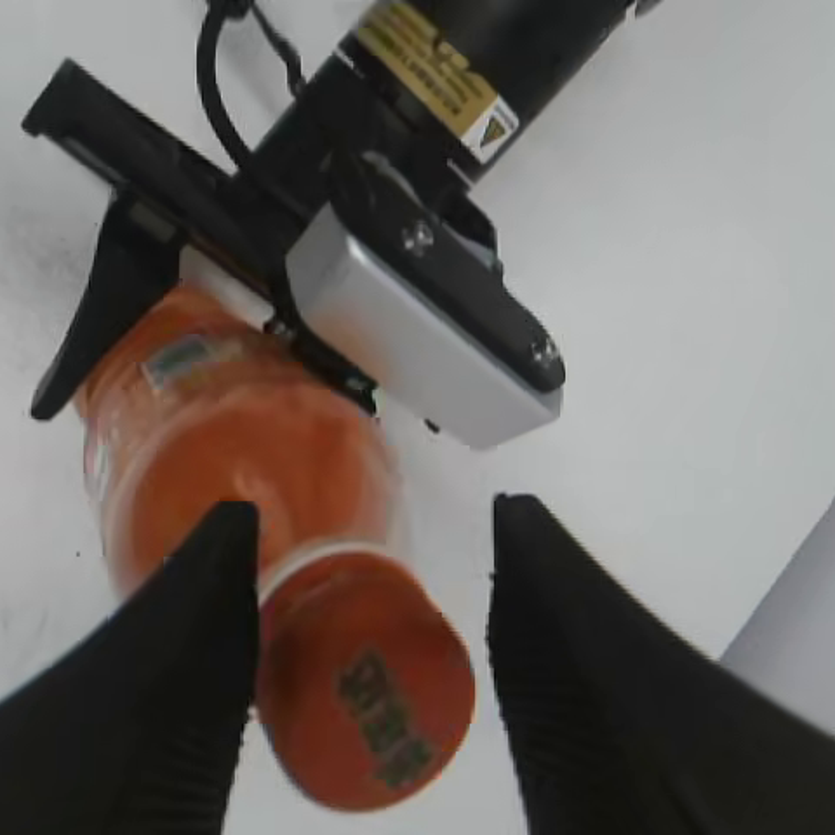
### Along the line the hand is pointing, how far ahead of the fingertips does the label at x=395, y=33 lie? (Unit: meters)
The label at x=395, y=33: 0.14 m.

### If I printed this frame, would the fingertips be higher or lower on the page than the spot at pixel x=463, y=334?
The fingertips are lower in the frame.

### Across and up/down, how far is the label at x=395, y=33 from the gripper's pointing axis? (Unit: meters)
It's 0.01 m to the right and 0.06 m up.

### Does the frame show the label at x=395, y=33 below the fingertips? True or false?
False.

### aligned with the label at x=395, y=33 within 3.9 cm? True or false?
false

